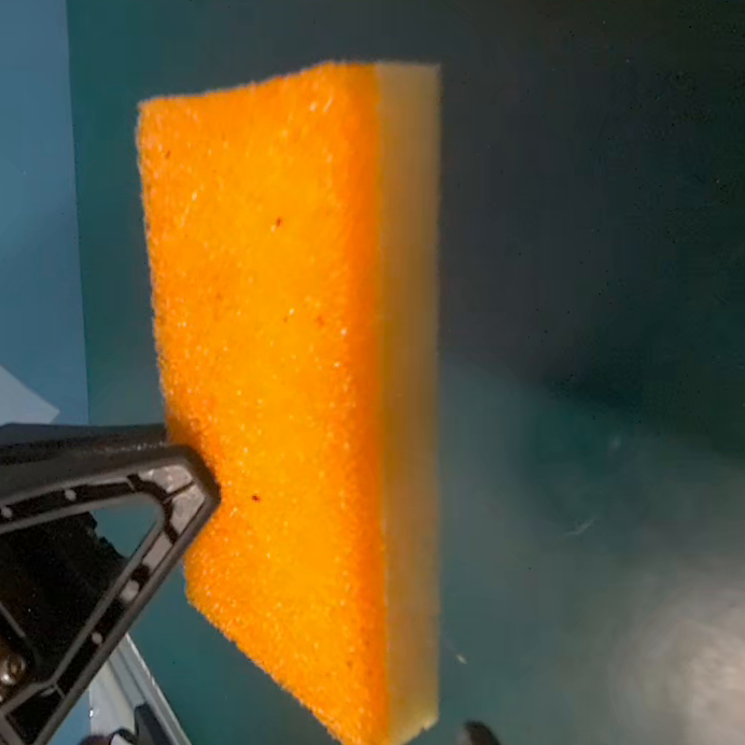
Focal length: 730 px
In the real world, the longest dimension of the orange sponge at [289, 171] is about 11.0 cm.
